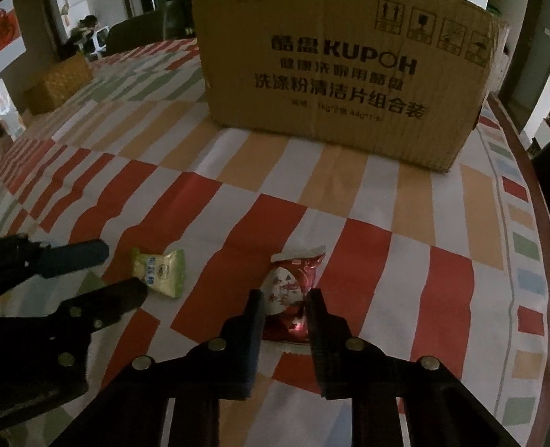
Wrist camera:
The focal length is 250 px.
In this photo, of the spot at column 301, row 445 and the spot at column 383, row 347, the one closer to the camera is the spot at column 301, row 445.
From the lens, the spot at column 328, row 117 is about 190 millimeters away.
Comparing the spot at column 151, row 168 and the spot at column 322, row 351, the more distant object is the spot at column 151, row 168.
The camera is separated from the spot at column 217, row 106 by 216 millimeters.
The Euclidean distance from the spot at column 217, row 106 to the spot at column 322, row 351 measures 219 millimeters.
The z-distance from the camera to the spot at column 381, row 272 is 149 millimeters.
The spot at column 151, row 168 lies at a distance from the spot at column 381, row 272 of about 216 millimeters.
The distance of the spot at column 328, row 117 from the spot at column 301, row 445 is about 227 millimeters.
